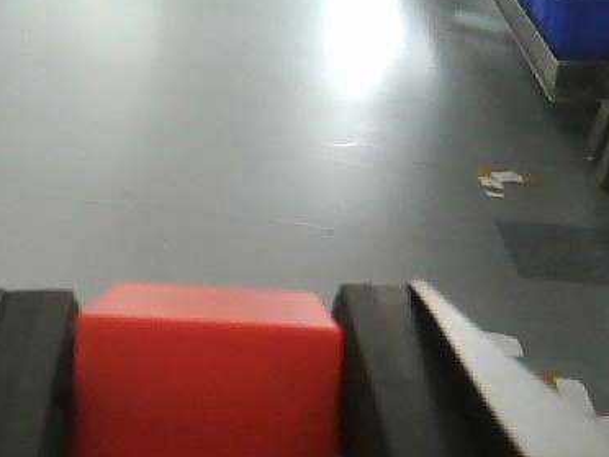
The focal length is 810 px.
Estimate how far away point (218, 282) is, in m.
1.512
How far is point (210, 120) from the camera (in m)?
1.970
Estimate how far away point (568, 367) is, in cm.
140.5
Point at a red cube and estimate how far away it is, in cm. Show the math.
Pixel: (208, 384)
Edges: (76, 411), (338, 416)
Size in the image = sqrt((338 - 76)**2 + (416 - 411)**2) = 262 px
Physical size ~ 3.1 cm
Distance = focal length * physical size / size in the image = 810 * 3.1 / 262 = 9.6 cm
